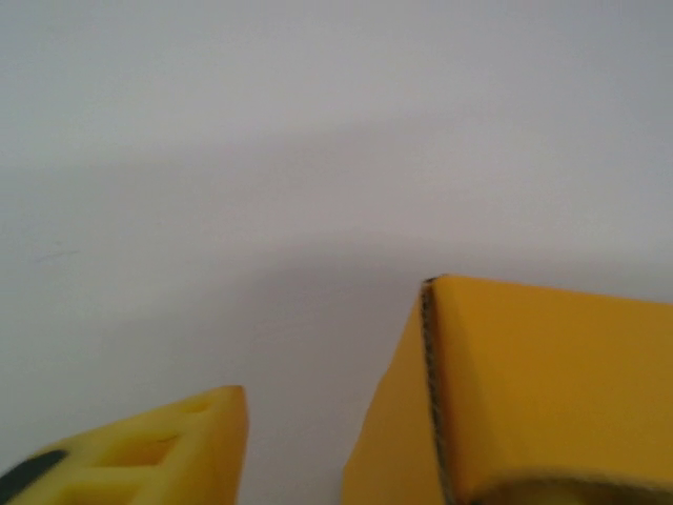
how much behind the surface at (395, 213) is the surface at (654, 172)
4.1cm
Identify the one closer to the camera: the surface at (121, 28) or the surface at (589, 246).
the surface at (589, 246)
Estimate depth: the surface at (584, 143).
26.5cm
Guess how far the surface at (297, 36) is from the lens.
29.3cm
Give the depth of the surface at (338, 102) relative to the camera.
25.9cm
